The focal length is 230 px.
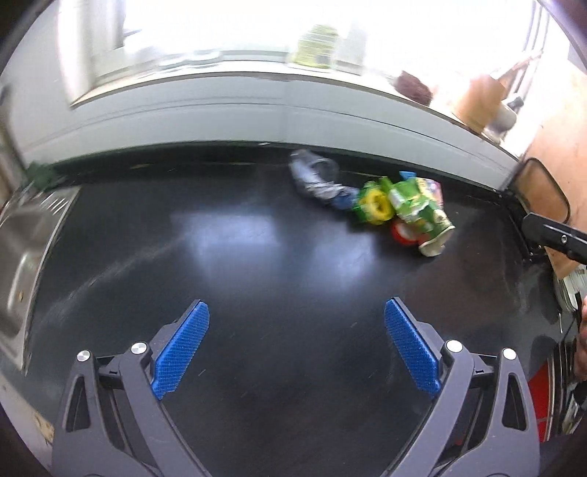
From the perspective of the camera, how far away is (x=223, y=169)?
14.99 inches

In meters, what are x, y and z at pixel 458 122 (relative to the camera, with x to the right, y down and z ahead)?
(0.341, -0.242, 0.326)

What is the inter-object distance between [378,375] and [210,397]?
0.192 m

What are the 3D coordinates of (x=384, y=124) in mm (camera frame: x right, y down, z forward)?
(166, -210, 351)

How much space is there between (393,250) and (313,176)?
0.172 m

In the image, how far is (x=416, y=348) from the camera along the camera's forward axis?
7.6 centimetres

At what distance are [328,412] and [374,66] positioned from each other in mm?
507

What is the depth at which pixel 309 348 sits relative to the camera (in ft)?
0.762

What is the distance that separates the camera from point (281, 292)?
0.268m

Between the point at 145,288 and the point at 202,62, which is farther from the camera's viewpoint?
the point at 202,62

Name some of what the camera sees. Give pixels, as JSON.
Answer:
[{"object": "steel sink", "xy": [25, 257]}]

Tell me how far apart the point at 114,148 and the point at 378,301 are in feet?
1.821

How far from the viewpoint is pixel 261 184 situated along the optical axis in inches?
14.50

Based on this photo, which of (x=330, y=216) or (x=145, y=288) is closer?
(x=145, y=288)

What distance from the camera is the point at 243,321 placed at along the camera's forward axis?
9.44 inches

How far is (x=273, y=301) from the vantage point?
0.850 feet

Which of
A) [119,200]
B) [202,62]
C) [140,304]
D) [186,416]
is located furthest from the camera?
[119,200]

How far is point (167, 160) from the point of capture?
0.367 meters
